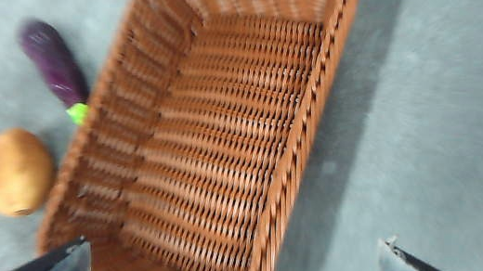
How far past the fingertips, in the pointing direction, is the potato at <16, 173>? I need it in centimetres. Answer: 22.9 centimeters
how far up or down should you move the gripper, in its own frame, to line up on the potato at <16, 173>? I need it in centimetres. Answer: 6.4 centimeters down
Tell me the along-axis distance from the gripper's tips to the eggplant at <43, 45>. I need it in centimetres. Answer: 32.3 centimeters
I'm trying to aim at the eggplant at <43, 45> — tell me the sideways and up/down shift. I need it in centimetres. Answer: 19.9 centimeters to the left, 3.6 centimeters up
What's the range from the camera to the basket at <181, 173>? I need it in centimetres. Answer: 35.3 centimeters
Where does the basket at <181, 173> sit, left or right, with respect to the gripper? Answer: left
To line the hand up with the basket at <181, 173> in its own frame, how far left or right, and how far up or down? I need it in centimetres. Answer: 5.1 centimeters to the left, 5.8 centimeters down
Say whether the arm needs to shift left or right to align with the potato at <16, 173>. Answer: left
